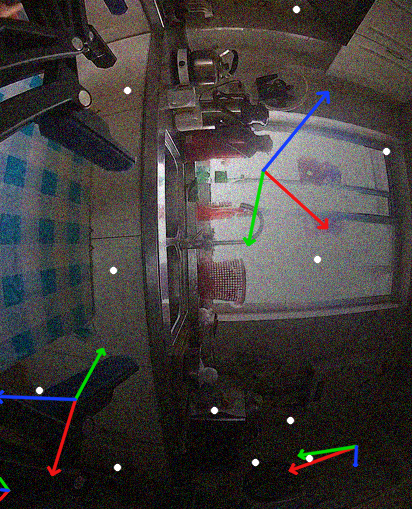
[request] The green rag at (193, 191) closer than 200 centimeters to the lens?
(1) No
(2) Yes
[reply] 2
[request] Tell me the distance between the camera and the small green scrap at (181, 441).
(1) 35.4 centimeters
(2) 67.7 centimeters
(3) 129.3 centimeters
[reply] 2
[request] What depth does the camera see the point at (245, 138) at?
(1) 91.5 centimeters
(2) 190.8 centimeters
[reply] 1
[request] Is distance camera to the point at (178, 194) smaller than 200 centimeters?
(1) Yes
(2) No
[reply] 1
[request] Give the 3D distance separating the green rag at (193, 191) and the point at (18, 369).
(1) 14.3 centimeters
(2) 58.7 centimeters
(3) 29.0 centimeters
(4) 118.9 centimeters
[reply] 4
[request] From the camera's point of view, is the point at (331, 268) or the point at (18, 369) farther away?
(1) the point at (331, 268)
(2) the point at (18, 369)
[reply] 1
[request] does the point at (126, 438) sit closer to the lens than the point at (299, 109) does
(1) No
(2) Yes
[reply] 2
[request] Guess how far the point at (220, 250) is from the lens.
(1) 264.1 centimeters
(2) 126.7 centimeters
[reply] 2
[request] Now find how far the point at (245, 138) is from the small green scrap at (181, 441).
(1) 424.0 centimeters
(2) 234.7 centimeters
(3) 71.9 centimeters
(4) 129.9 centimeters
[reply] 4
